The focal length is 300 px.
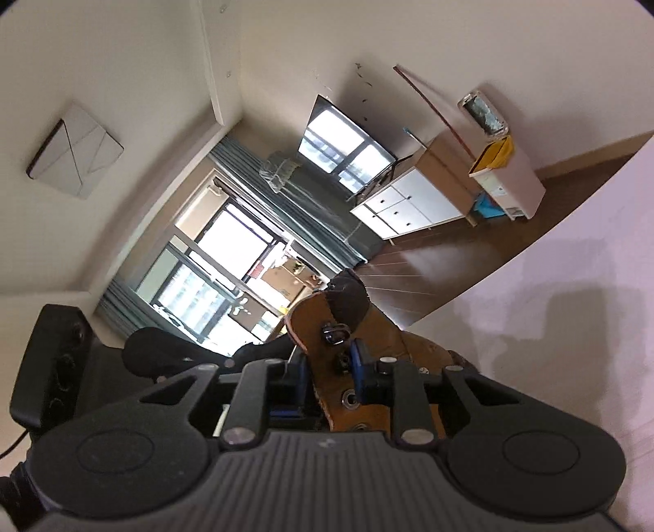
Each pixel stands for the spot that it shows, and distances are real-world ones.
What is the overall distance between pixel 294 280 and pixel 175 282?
184.2 cm

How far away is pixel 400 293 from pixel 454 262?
1.778 feet

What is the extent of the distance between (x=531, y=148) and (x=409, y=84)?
2.633ft

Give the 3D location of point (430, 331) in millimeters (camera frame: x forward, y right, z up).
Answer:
(381, 136, -70)

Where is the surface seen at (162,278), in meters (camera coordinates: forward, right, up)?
(3.618, -2.190, 0.007)

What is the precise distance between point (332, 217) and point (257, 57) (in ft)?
6.240

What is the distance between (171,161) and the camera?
117.13 inches

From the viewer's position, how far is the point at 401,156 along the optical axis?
2.219 metres

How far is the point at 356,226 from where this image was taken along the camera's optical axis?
3.375 metres

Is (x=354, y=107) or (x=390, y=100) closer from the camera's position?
(x=390, y=100)

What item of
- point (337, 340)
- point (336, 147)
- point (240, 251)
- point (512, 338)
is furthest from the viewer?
point (240, 251)

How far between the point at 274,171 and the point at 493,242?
251.4 cm

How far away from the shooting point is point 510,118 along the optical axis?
4.034 feet

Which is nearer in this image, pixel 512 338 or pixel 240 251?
pixel 512 338

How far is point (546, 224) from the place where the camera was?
120.7 centimetres

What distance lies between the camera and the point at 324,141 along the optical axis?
240.7 centimetres

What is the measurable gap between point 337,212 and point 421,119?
67.92 inches

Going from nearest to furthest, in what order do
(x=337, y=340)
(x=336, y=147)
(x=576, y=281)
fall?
1. (x=337, y=340)
2. (x=576, y=281)
3. (x=336, y=147)

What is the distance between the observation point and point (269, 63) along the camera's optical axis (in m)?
2.089

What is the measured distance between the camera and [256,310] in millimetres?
3487

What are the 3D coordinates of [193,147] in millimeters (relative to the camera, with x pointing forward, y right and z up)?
(3036, -1535, 1504)

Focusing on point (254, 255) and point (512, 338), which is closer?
point (512, 338)

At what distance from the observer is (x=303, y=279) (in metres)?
4.767
